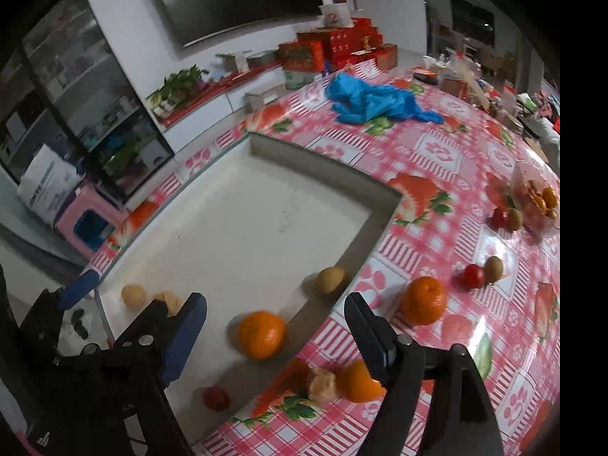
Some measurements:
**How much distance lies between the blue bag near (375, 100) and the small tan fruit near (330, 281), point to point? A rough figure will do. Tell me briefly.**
Somewhere around 30 centimetres.

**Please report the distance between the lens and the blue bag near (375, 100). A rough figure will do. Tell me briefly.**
It's about 27 centimetres away.

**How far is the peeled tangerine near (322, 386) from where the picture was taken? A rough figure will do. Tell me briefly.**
I'd say 12 centimetres.

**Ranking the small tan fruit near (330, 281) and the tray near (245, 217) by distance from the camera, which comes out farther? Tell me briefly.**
The tray, it's more distant.

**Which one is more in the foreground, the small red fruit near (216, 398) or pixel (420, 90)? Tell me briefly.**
Going with the small red fruit near (216, 398).

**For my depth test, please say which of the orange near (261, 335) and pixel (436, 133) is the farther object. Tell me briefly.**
I'd go with pixel (436, 133).

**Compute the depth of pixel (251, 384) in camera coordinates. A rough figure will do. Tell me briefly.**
That's 14 centimetres.

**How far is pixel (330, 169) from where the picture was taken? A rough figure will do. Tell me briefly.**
Around 21 centimetres.

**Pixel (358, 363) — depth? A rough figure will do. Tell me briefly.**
It's about 12 centimetres away.

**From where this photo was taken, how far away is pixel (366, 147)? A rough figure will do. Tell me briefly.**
The depth is 25 centimetres.

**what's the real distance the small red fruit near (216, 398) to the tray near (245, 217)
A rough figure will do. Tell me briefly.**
It comes to 18 centimetres.

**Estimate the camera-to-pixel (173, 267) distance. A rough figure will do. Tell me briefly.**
It's roughly 22 centimetres from the lens.

